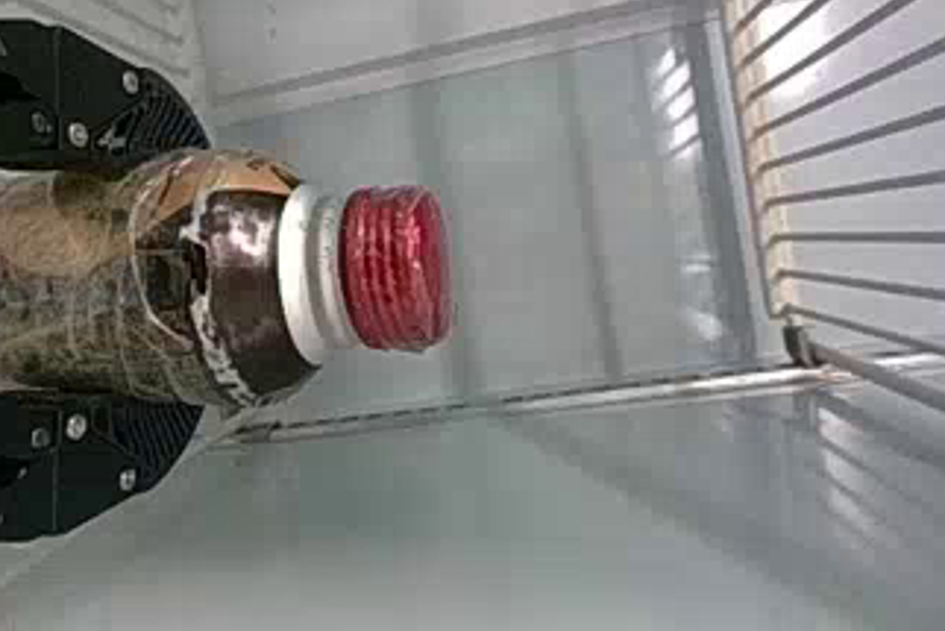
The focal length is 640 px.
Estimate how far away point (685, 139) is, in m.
0.330
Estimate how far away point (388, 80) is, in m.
0.349
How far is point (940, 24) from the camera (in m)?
0.306
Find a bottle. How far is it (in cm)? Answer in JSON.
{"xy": [177, 283], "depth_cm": 13.3}
